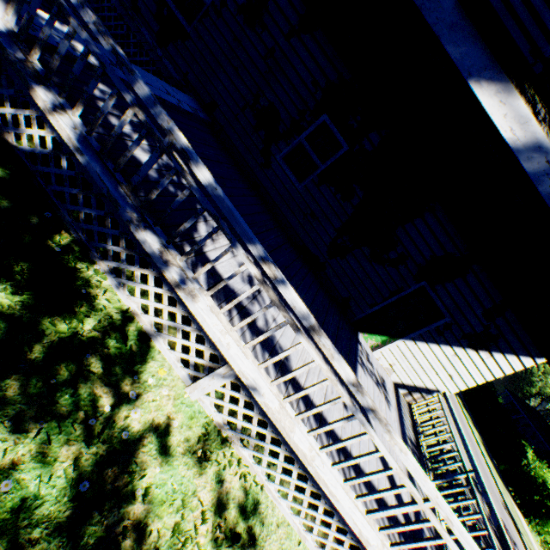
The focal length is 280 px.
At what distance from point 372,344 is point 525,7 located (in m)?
7.96

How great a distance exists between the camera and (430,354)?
7.58 meters

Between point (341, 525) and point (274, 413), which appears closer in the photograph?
point (274, 413)

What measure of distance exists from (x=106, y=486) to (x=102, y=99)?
4.98 metres

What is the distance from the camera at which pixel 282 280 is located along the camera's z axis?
9.65ft

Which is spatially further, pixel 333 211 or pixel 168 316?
pixel 333 211

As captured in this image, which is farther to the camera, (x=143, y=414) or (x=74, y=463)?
(x=143, y=414)

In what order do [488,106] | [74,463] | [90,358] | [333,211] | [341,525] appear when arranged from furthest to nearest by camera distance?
[333,211], [341,525], [90,358], [74,463], [488,106]

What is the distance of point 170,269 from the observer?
10.4ft

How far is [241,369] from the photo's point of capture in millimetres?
3213

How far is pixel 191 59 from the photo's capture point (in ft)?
24.3

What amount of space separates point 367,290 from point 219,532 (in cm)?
607

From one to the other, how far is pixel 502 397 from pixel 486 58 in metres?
65.2

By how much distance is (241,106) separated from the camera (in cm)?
734

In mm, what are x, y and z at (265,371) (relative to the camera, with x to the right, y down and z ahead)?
(-124, 1208, 3438)

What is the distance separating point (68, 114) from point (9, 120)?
1.08 metres

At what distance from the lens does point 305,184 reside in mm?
7383

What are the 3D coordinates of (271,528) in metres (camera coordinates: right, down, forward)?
(-0.04, 3.36, 3.63)

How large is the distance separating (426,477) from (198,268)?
369 cm

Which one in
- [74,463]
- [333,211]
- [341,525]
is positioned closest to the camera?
[74,463]

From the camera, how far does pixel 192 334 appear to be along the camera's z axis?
356 cm

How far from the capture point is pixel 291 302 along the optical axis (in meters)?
2.98

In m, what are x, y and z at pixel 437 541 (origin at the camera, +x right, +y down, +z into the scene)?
(1.93, 3.16, 3.26)
